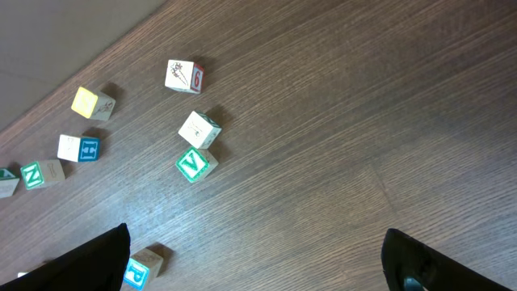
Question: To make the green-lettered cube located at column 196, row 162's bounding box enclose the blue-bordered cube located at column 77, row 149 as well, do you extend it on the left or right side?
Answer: left

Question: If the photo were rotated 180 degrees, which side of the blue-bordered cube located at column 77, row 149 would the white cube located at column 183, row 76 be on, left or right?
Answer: left

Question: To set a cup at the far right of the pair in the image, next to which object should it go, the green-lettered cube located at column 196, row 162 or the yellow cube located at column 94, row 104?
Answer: the green-lettered cube

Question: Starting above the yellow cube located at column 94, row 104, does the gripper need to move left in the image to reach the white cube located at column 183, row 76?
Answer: no

